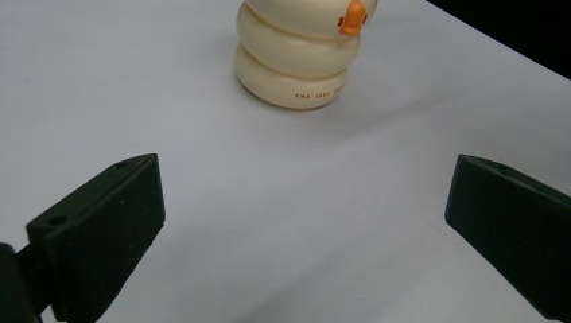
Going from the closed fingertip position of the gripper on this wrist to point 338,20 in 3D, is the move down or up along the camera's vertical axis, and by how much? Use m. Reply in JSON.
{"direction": "up", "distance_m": 0.098}

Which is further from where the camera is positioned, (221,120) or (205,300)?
(221,120)

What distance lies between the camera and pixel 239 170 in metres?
0.20

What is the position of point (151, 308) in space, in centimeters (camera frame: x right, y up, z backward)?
(-6.1, -6.9, -13.4)

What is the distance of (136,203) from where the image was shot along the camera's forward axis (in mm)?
76

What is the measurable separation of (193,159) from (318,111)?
118mm

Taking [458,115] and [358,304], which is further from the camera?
[458,115]

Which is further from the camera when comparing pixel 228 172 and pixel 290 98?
pixel 290 98

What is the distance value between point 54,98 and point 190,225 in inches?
5.58

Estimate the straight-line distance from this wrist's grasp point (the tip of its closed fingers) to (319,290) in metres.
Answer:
0.08

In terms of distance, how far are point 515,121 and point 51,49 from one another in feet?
1.49

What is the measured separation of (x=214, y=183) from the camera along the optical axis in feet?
0.61

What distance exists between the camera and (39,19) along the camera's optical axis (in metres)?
0.26

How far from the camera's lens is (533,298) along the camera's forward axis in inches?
2.72

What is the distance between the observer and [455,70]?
367 millimetres

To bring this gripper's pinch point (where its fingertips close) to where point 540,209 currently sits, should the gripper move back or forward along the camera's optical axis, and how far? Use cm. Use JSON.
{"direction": "back", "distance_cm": 4.6}

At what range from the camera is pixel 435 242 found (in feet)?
0.63

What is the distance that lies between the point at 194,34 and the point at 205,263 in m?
0.24

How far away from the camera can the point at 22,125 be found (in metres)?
0.18

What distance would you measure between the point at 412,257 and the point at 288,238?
7.9cm

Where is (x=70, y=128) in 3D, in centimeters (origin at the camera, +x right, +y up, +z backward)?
(-14.1, 2.1, -19.1)

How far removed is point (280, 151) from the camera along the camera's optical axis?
0.709 ft

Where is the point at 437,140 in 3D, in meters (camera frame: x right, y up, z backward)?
(0.139, 0.018, -0.264)

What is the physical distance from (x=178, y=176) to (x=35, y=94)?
124mm

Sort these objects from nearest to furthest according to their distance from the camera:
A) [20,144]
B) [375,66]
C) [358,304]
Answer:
[358,304], [20,144], [375,66]

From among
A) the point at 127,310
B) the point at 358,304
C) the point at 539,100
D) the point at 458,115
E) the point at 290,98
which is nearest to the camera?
the point at 127,310

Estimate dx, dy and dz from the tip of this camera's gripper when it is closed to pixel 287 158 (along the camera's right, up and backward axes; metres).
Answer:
(-0.008, 0.009, -0.100)
